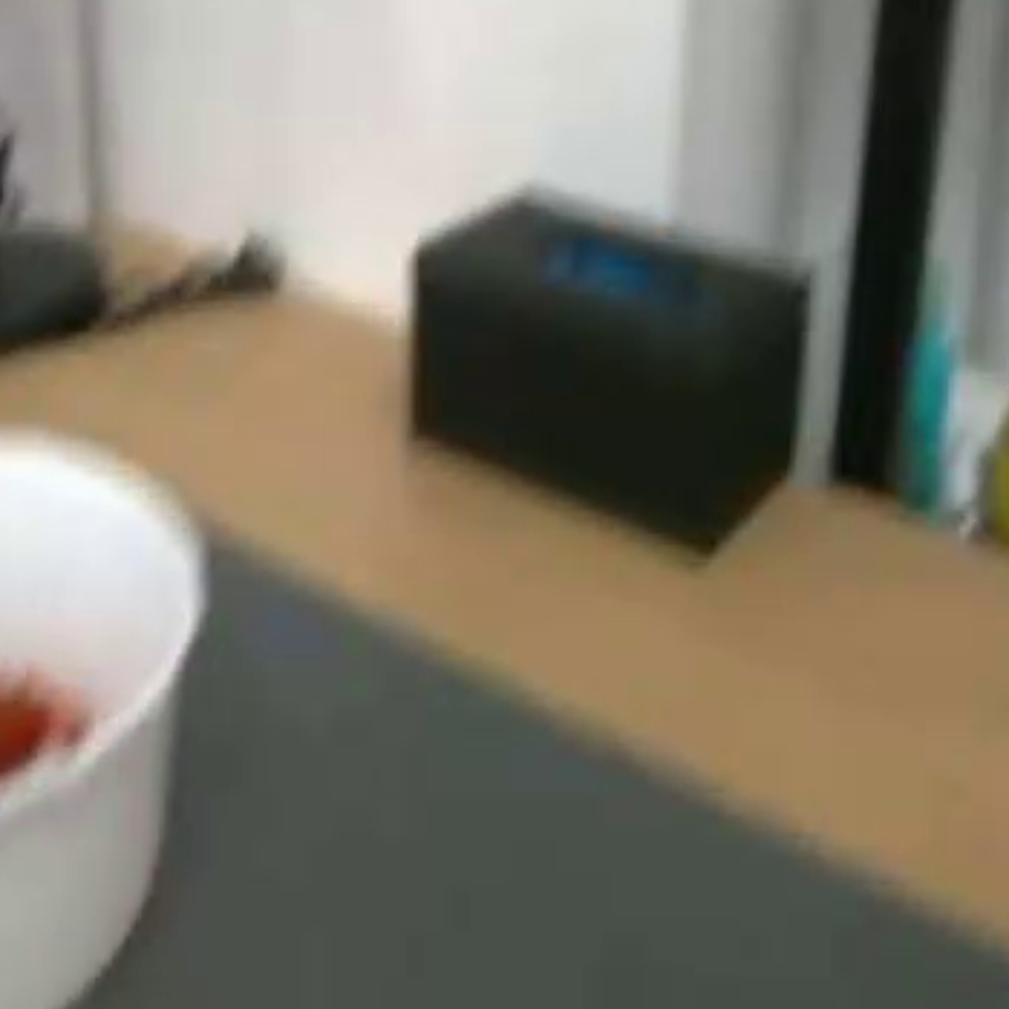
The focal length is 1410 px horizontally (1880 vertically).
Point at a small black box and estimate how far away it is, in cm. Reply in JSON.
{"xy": [606, 358], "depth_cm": 75.4}
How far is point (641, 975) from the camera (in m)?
0.53
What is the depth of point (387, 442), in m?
0.86
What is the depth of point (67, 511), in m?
0.60
